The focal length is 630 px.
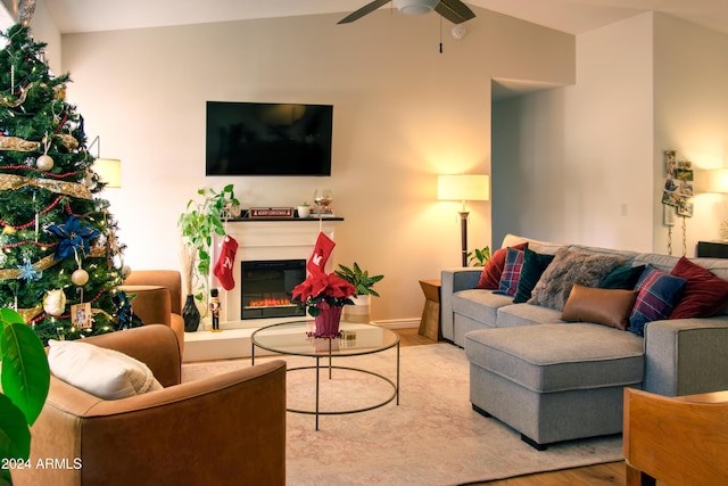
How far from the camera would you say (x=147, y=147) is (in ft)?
17.3

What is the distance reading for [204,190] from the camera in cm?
531

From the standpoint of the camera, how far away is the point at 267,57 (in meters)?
5.56

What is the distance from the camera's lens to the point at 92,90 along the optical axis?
513cm

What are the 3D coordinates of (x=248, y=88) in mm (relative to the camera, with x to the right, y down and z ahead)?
(-1013, -1358, 5527)

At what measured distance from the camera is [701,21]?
18.8 ft

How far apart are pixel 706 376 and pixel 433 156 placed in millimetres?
3551

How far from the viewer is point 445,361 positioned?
4.70m

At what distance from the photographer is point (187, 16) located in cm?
514

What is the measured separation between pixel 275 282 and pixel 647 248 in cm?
335

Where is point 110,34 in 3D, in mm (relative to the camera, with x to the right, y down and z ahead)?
(-2074, -1706, 5160)

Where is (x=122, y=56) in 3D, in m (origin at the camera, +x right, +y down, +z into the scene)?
(-1.99, -1.54, 5.20)

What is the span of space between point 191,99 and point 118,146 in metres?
0.72

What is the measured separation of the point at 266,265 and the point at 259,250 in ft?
0.51

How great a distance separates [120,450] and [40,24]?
3.57 m

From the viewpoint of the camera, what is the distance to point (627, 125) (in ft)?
19.3

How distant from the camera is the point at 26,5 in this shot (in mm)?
2809

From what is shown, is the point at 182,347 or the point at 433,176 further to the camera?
the point at 433,176

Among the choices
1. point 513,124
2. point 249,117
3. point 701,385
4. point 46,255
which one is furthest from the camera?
point 513,124

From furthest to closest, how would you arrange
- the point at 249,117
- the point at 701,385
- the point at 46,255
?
1. the point at 249,117
2. the point at 701,385
3. the point at 46,255

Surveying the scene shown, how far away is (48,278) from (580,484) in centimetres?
236

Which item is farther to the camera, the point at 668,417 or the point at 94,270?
the point at 94,270
